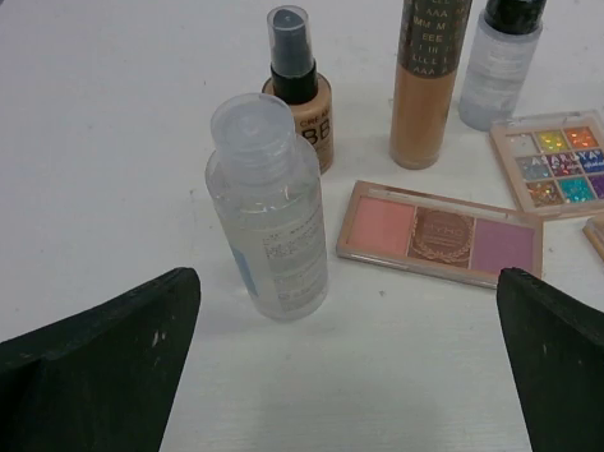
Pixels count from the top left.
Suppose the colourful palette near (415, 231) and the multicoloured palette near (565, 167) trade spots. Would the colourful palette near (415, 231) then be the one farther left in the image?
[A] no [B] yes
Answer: [A] no
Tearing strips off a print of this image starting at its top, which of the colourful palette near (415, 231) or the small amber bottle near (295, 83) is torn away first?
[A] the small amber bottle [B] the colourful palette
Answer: [A] the small amber bottle
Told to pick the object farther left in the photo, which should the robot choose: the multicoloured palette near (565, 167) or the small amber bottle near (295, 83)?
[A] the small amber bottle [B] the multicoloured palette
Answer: [A] the small amber bottle
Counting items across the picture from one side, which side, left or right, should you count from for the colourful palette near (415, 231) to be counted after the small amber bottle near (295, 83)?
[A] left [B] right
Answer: [A] left
